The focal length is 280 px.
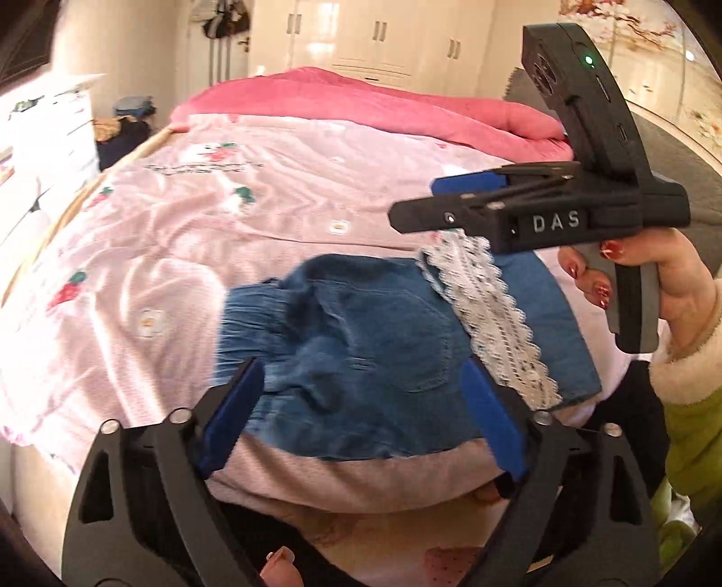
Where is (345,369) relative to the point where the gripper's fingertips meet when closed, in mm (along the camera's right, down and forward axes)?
(-8, 8, 15)

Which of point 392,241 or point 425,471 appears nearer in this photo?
point 425,471

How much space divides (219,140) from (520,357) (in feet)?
2.422

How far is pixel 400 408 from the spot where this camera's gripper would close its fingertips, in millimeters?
62

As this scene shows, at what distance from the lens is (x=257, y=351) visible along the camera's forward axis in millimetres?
156

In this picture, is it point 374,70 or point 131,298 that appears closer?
point 131,298

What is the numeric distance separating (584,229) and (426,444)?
155 millimetres

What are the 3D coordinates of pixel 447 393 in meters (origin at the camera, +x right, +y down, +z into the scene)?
(0.066, 0.079, 0.193)

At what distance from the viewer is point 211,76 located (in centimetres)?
212.0

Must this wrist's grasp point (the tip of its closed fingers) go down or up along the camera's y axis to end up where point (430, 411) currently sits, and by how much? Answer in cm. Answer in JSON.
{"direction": "down", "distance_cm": 5.4}

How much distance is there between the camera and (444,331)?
8.75 inches

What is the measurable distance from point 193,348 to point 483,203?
0.224 metres

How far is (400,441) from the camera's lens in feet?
0.495

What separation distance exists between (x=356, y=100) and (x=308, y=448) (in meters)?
0.864

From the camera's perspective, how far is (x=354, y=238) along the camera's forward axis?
336 mm

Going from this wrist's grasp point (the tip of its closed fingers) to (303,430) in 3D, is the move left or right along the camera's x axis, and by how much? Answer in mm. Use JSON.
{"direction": "left", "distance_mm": 29}

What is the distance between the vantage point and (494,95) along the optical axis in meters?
2.152

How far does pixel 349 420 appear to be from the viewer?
0.138 metres

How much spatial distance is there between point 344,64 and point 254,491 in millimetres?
2924

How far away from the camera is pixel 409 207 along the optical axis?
0.469ft

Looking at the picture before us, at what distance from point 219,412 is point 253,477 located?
12.1 centimetres

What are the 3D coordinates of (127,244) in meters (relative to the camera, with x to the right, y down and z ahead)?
(-0.289, -0.055, 0.251)

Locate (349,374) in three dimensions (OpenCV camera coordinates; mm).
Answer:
(-6, 46, 144)

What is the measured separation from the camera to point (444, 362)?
205 millimetres

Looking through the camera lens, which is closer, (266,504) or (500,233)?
(500,233)

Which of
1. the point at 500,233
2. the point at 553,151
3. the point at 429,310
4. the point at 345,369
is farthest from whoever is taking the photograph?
the point at 553,151

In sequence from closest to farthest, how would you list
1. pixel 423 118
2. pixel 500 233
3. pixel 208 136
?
1. pixel 500 233
2. pixel 208 136
3. pixel 423 118
